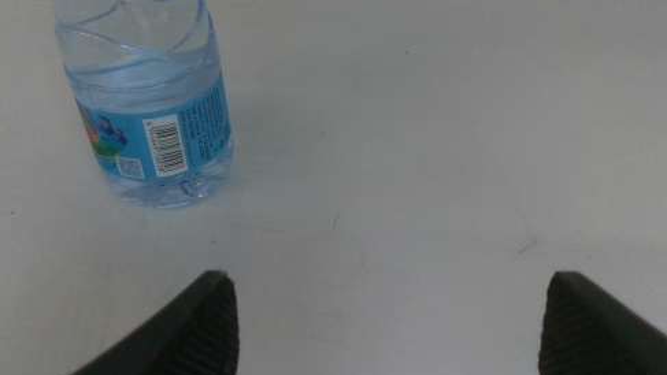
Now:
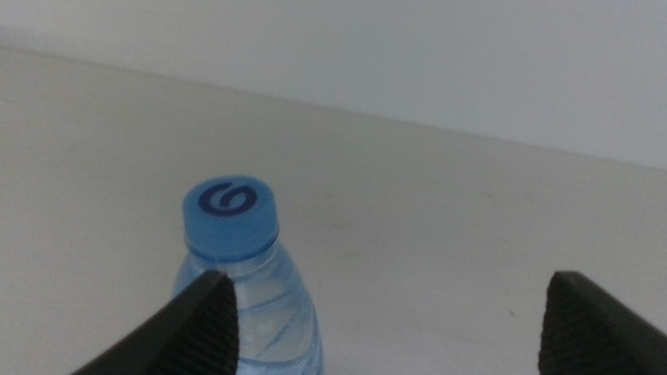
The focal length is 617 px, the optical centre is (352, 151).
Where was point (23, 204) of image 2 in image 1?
out of view
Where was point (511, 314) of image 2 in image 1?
[393, 53]
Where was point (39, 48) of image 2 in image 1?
out of view
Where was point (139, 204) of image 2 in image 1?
[24, 6]
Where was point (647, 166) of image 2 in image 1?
out of view
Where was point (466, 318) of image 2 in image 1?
[352, 59]
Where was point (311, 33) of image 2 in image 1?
out of view
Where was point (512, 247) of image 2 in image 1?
[395, 10]
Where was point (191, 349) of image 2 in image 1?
on the gripper
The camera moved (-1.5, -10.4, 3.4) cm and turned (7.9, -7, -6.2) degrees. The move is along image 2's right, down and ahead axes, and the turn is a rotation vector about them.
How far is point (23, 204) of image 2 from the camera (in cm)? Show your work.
Same point in image 1: out of view, so can't triangulate
Depth by eye ~ 45.8 cm
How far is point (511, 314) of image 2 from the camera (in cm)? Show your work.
Same point in image 1: (393, 53)
Lens distortion: small
Without the rotation = (393, 53) rotated by (-7.9, 7, 6.2) degrees = (475, 147)
Disparity in y = 147 - 314 = -167 px
Pixels from centre = 147 - 151 = -4 px
Depth = (focal length * move down - pixels from centre * move ahead) / disparity = (617 * (-10.4) - (-4) * 3.4) / (-167) = (-6416.8 - (-13.6)) / (-167) = -6403.2 / (-167) = 38.3 cm
